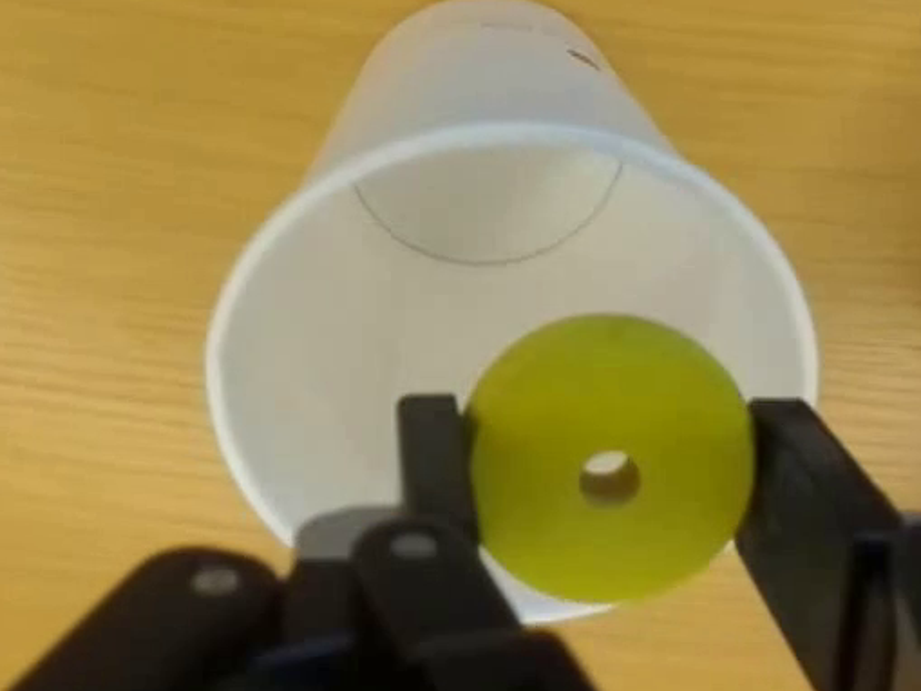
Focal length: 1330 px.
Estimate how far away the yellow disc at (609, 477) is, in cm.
17.1
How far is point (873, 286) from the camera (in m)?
0.307
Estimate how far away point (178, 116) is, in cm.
29.0
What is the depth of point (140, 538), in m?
0.351
